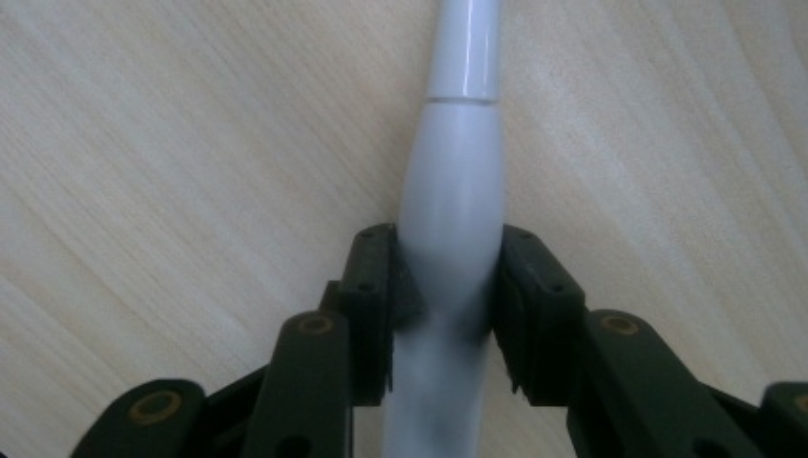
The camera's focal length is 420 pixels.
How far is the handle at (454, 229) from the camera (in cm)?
8.9
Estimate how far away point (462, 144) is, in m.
0.080
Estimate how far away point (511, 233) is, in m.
0.108
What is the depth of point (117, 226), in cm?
11.2
